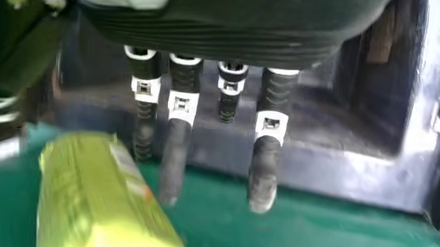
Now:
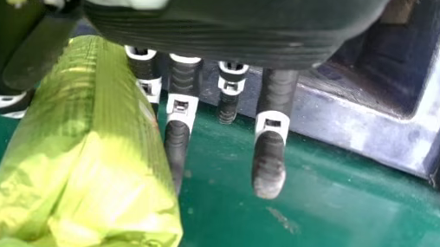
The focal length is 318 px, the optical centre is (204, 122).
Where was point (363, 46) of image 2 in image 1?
[353, 86]
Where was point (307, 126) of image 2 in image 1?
[298, 178]
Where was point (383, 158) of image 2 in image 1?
[375, 201]
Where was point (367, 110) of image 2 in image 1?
[355, 156]
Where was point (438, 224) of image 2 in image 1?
out of view
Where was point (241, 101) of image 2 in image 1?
[232, 162]
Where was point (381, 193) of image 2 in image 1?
[375, 235]
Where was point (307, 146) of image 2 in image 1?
[300, 198]
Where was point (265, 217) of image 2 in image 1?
out of view
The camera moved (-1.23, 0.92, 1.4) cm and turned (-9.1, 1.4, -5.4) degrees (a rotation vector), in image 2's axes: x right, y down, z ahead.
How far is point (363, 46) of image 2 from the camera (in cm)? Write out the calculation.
Same point in image 1: (353, 86)
Lens distortion: too large to triangulate
Depth ~ 41.5 cm
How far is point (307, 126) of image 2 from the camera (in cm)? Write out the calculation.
Same point in image 1: (298, 178)
Lens distortion: small
Corrected for the turn = (298, 178) rotated by (9.1, -1.4, 5.4) degrees = (285, 135)
Parallax in x = 285 - 307 = -22 px
Pixels from centre = 285 - 204 = 81 px
Depth = (focal length * move right - pixels from centre * move ahead) / parallax = (318 * (-1.23) - 81 * 1.4) / (-22) = (-391.14 - 113.4) / (-22) = -504.54 / (-22) = 22.9 cm
